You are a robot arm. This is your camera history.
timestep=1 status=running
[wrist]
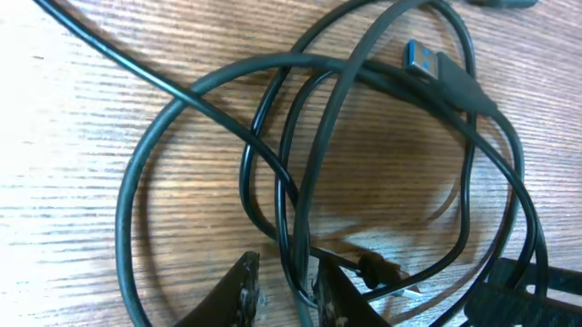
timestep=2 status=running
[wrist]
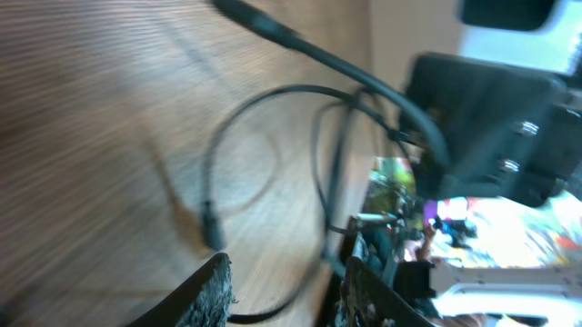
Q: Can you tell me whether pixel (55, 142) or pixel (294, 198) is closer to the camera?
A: pixel (55, 142)
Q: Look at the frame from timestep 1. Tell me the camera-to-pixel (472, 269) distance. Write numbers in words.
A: sixteen centimetres
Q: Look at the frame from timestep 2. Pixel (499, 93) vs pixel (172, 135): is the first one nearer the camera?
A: yes
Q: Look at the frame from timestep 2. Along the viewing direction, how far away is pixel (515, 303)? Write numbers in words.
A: thirty-eight centimetres
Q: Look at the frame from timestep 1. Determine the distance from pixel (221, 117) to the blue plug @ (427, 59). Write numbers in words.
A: eight centimetres
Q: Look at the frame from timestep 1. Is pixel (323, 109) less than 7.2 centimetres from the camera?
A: no
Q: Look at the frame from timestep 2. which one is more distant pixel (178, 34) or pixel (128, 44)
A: pixel (178, 34)
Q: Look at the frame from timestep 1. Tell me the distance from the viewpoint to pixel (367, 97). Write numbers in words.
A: eleven centimetres
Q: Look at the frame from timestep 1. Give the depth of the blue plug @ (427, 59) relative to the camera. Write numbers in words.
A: eleven centimetres
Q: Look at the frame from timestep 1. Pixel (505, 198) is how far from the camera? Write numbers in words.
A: fifteen centimetres
